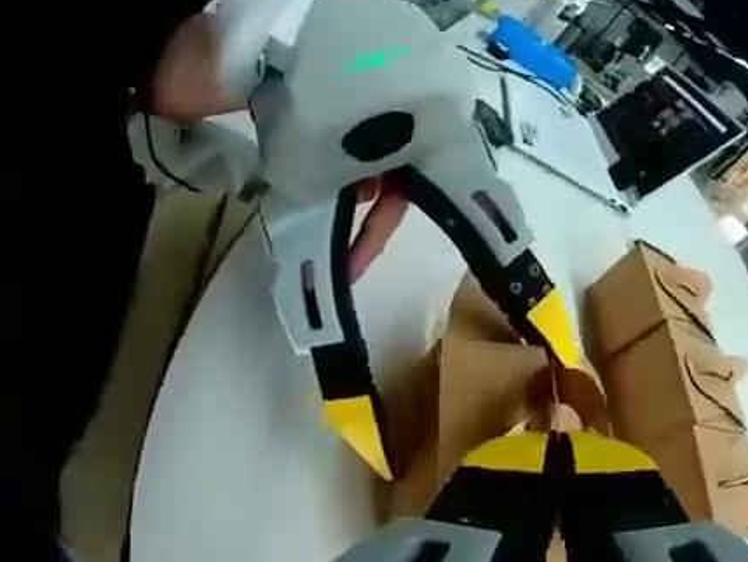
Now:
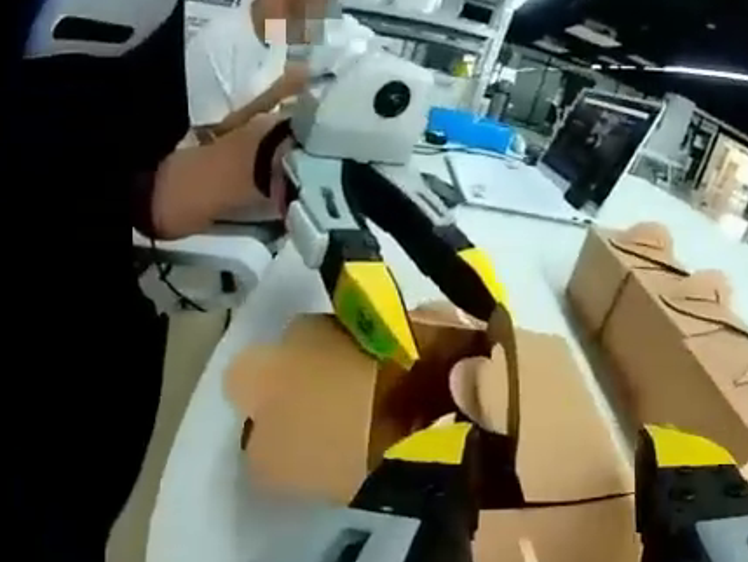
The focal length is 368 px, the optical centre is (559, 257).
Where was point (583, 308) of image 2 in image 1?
[601, 321]
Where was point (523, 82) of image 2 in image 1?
[595, 13]
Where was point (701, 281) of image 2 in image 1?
[724, 360]
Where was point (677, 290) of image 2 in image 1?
[702, 361]
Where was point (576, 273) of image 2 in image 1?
[605, 279]
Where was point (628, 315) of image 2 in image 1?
[646, 361]
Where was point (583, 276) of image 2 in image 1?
[612, 289]
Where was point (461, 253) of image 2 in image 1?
[536, 310]
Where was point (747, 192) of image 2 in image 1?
out of view
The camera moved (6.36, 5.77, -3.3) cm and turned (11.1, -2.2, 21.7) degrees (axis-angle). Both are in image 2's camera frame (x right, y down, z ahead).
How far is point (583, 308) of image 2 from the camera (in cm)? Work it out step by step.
In image 1: (601, 321)
Lens distortion: small
Without the rotation = (601, 321) rotated by (-11.1, 2.2, -21.7) degrees = (653, 372)
Parallax in x = 653 - 583 = 70 px
Pixels from centre = 653 - 559 = 94 px
Depth = (focal length * move right - pixels from centre * move ahead) / parallax = (368 * 6.36 - 94 * (-3.3)) / 70 = (2340.48 - (-310.2)) / 70 = 2650.68 / 70 = 37.9 cm
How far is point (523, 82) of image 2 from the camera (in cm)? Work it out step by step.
In image 1: (595, 13)
Lens distortion: too large to triangulate
Depth ~ 527.5 cm
